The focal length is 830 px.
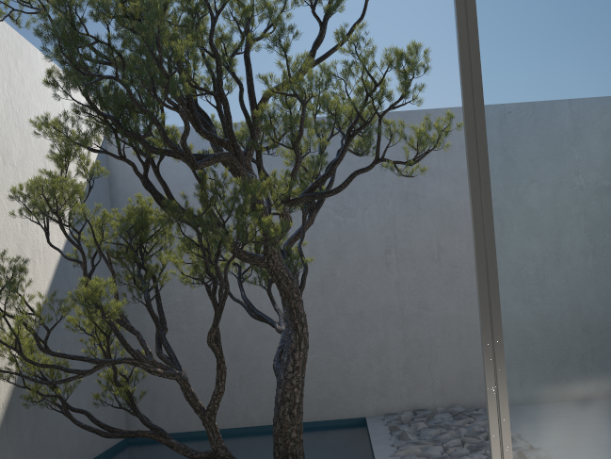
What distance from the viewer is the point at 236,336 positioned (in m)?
7.54

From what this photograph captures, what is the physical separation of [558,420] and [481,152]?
0.57 m

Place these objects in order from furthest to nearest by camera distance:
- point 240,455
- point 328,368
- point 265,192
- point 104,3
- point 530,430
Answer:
point 328,368
point 240,455
point 265,192
point 104,3
point 530,430

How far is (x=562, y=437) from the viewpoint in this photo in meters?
1.65

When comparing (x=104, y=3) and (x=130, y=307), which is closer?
(x=104, y=3)

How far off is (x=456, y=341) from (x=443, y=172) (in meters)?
1.55

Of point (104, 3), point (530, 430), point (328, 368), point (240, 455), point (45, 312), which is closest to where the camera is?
point (530, 430)

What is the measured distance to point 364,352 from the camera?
24.5 feet

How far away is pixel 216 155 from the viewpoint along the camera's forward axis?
4153 mm

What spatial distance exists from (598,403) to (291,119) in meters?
2.35

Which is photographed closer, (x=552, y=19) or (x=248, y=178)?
(x=552, y=19)

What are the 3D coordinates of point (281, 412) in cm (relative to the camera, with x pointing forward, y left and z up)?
(447, 13, -99)

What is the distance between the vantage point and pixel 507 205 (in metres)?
1.70

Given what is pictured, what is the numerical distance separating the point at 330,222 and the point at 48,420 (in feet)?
10.1

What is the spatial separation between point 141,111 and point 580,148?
2.60 m

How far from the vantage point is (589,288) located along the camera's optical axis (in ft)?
5.49

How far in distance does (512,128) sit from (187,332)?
6.15 meters

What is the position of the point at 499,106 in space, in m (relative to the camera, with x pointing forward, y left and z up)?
(1.72, -0.40, 0.25)

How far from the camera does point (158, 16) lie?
352 cm

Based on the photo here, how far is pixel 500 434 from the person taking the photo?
1649 millimetres

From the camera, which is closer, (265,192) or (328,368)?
(265,192)

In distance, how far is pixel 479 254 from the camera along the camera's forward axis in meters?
1.68

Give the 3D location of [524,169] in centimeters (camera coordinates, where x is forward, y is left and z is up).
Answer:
(170, -45, 12)
